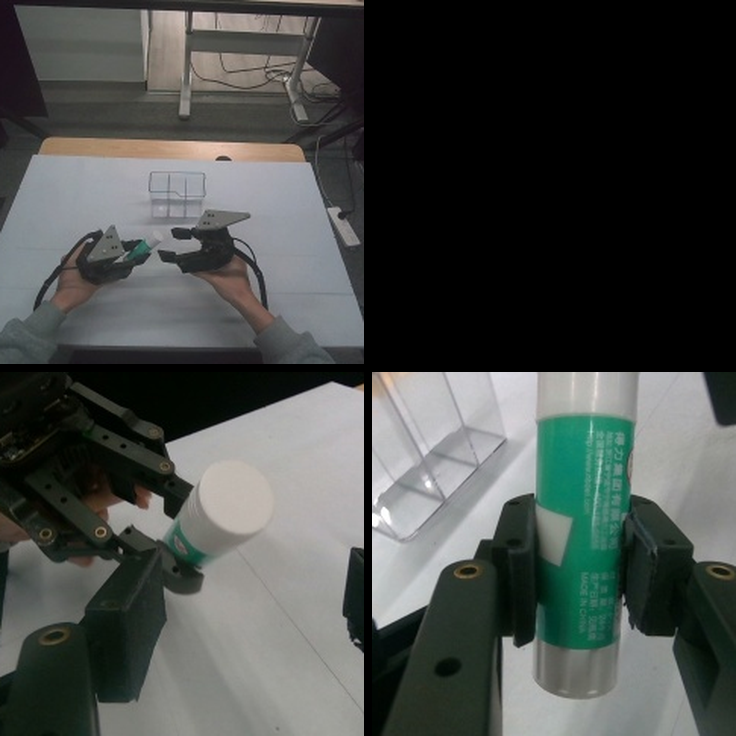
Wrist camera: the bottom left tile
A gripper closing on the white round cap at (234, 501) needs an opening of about 3.2 centimeters.
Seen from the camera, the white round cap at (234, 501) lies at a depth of 10.4 centimeters.
